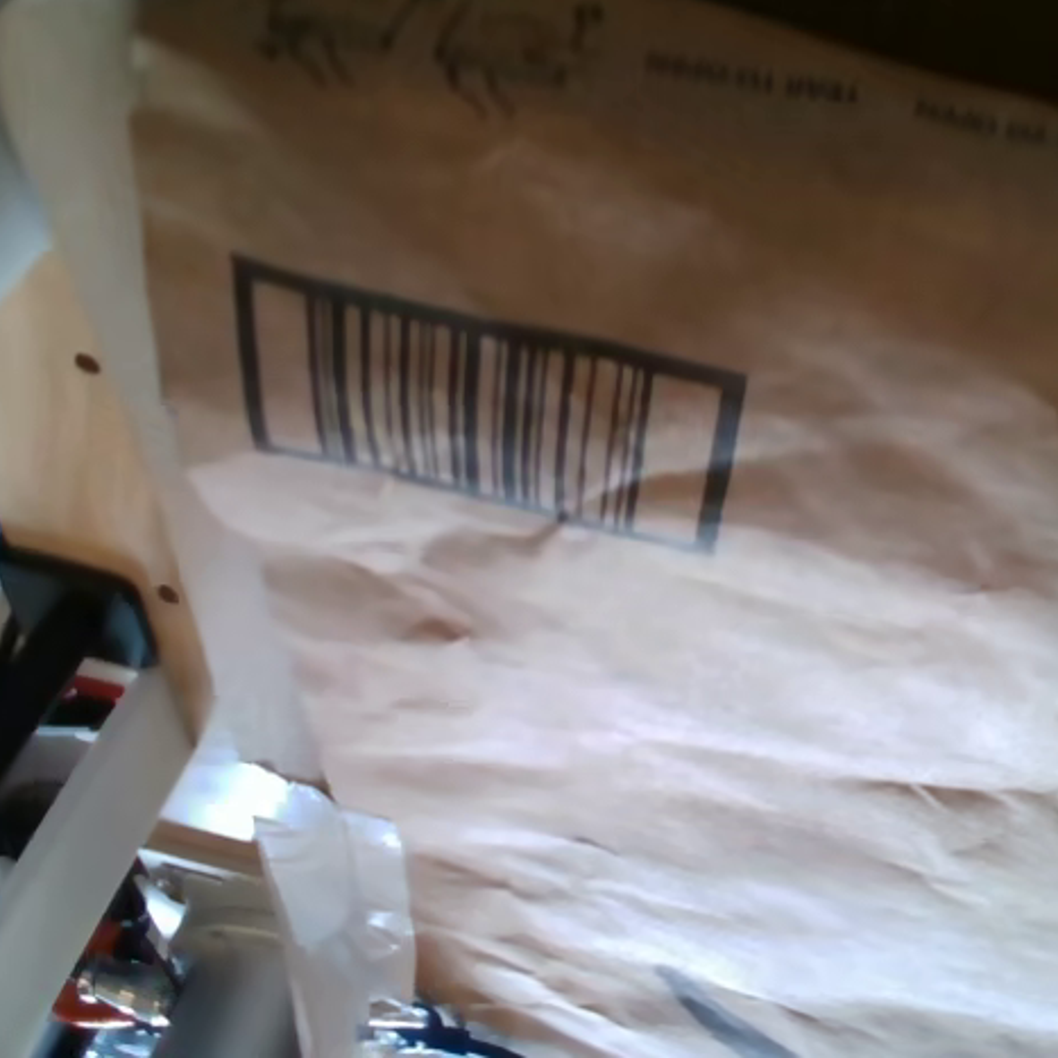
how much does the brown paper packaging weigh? Can't tell from a photo.
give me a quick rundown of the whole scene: Wrinkled brown paper fills most of the frame, with a black-framed barcode in the upper half and blurry dark print along the top edge. On the left there's a light wooden surface with dark round spots, and below it a jumble of black, red and shiny items. The lower part of the paper is brightly lit while the top is in shadow.
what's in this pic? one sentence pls A close, slightly blurry view of crumpled brown paper packaging with black printing on it, next to a light wooden surface and some clutter at the lower left.
Roughly how long would you say the barcode at (x=485, y=402) is? (in centimetres) Best guess, 7.7 cm.
